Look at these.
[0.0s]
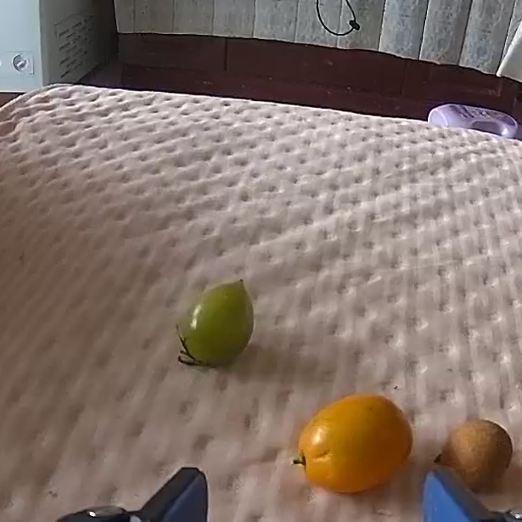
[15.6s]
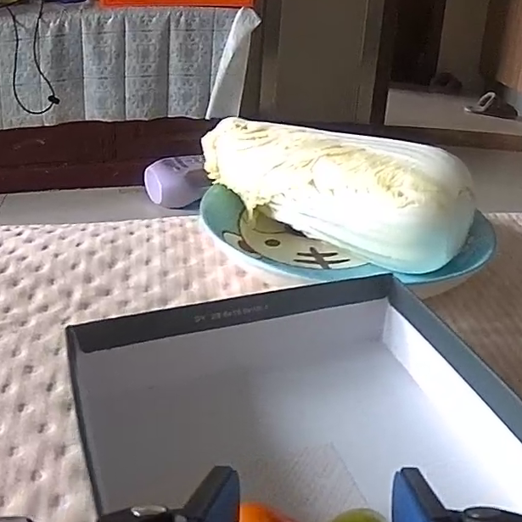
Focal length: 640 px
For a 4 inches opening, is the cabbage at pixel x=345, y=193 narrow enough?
Yes

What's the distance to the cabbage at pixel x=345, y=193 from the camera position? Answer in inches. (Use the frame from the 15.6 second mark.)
The camera is 15.4 inches from the cabbage at pixel x=345, y=193.

